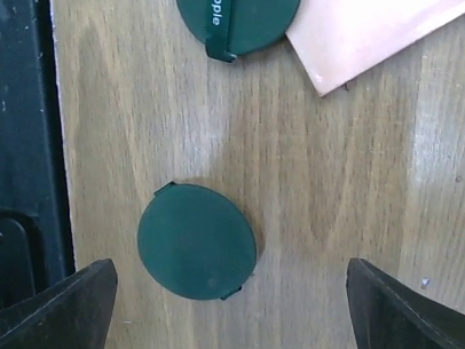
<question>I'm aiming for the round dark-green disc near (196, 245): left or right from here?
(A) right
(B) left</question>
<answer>B</answer>
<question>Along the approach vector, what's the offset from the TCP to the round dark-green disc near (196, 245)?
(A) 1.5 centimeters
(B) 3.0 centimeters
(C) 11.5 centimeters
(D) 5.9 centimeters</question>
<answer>B</answer>
